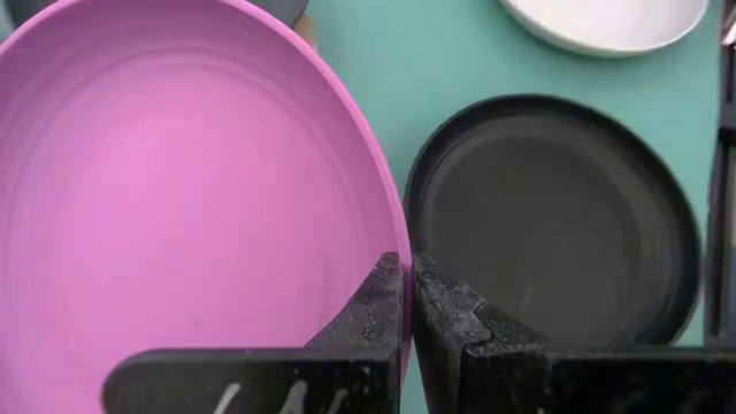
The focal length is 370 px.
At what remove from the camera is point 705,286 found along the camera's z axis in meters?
0.256

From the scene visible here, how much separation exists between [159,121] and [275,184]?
53 mm

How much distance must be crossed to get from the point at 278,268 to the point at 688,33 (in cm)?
41.8

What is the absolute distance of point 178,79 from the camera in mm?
136

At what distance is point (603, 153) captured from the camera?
273 mm

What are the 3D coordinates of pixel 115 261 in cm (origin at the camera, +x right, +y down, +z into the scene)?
(-10.0, 2.0, 14.5)

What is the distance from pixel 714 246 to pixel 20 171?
16.12 inches

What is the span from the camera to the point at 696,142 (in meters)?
0.294

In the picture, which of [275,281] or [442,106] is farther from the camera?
[442,106]

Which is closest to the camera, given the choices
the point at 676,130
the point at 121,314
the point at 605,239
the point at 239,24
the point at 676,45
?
the point at 239,24

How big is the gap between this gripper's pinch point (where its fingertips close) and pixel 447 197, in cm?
16.1

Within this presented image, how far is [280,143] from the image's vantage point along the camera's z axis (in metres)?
0.129

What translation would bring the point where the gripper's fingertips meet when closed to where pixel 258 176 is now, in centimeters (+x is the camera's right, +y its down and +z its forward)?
(-5.0, -3.1, 2.3)

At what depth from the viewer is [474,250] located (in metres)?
0.251

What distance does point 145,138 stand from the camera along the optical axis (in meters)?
0.142

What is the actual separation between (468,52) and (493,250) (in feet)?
0.554

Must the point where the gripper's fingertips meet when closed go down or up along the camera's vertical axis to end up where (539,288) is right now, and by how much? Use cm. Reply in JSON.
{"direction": "down", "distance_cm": 3.2}

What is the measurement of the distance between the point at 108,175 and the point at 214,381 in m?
0.143

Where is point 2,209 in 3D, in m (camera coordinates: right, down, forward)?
(-0.144, 0.000, 0.145)

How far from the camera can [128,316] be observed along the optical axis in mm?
143

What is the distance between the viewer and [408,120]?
0.933 ft

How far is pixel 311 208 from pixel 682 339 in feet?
0.865

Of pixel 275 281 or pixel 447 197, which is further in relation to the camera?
pixel 447 197

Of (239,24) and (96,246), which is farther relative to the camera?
(96,246)

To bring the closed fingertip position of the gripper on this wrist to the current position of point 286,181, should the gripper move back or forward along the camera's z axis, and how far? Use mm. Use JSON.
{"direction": "forward", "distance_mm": 20}

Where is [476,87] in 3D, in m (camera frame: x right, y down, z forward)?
(0.085, -0.098, 0.298)

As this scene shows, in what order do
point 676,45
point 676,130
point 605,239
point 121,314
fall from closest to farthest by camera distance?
1. point 121,314
2. point 605,239
3. point 676,130
4. point 676,45
